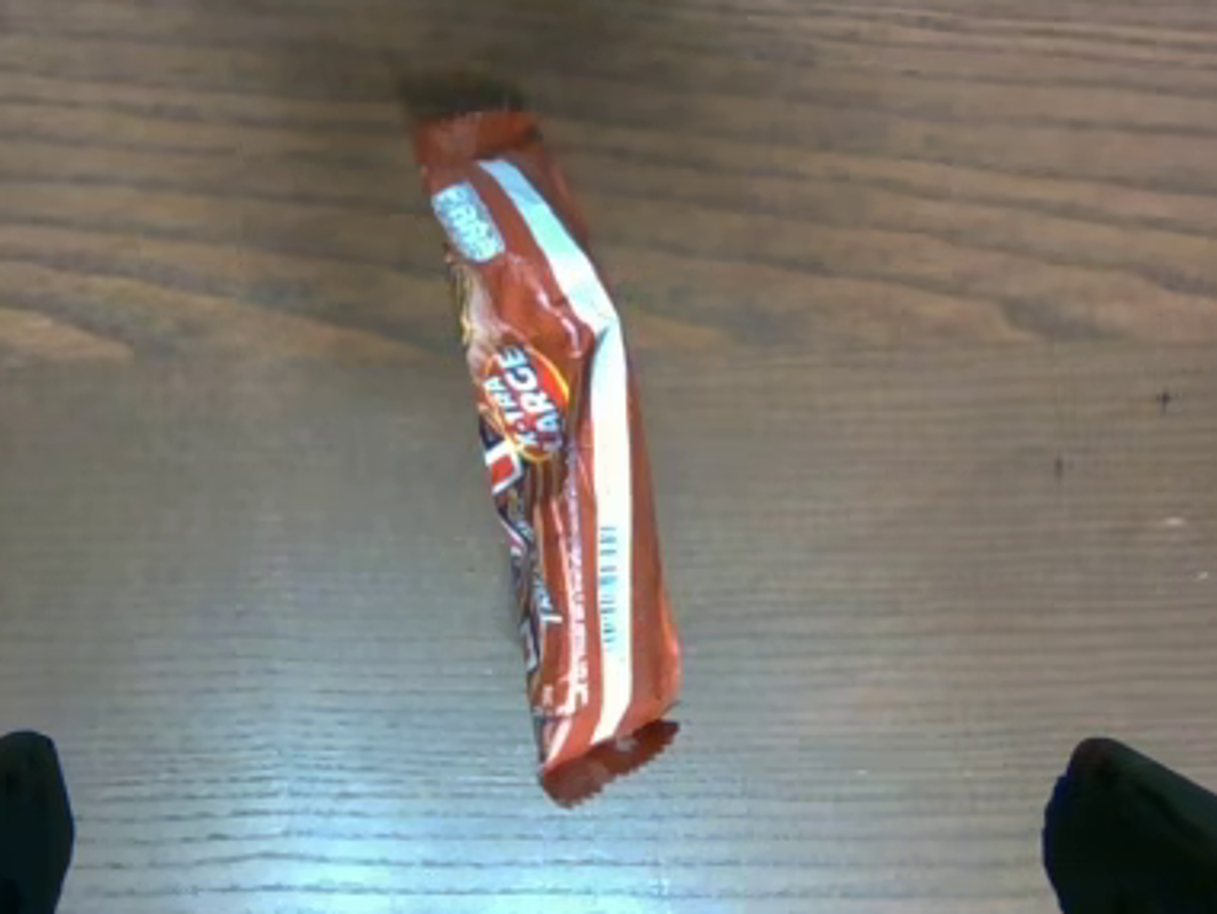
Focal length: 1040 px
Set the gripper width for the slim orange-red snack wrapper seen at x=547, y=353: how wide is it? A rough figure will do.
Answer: approx. 4cm
